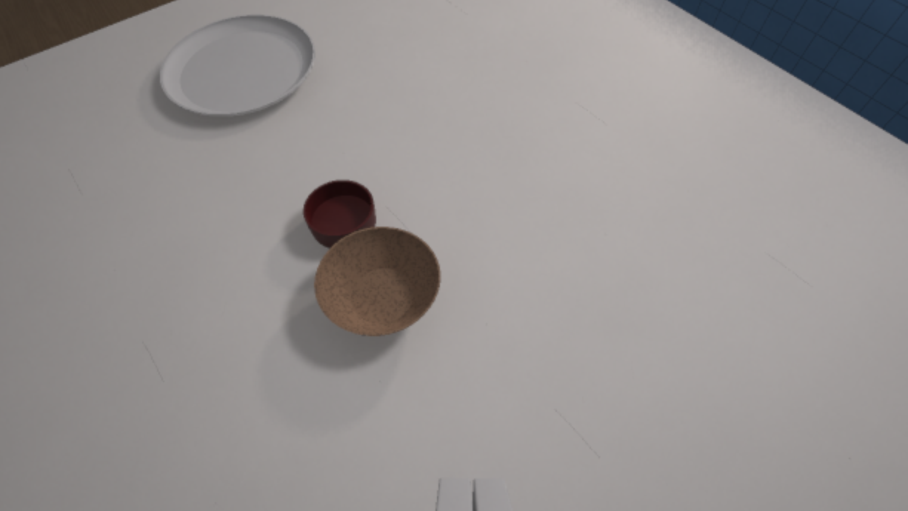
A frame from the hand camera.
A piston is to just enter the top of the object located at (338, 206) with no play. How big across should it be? 1.9 in
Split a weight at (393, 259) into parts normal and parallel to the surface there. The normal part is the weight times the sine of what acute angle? 45 deg
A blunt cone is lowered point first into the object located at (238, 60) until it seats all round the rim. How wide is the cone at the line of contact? 5.4 in
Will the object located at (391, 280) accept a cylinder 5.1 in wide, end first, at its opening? no
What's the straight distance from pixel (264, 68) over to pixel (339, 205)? 7.3 in
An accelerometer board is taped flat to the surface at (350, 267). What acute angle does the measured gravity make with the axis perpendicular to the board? 47 deg
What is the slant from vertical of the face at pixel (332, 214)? 90 deg
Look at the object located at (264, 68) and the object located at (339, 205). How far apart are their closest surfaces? 4.5 in
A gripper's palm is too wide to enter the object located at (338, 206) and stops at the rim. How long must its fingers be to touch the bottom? 0.6 in
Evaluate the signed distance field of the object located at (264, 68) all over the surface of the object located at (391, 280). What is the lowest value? 6.8 in
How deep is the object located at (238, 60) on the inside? 0.4 in
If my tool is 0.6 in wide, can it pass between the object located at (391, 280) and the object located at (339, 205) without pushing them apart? no
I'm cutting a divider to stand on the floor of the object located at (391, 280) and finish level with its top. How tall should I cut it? 0.9 in
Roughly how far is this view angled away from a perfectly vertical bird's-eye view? 34 deg
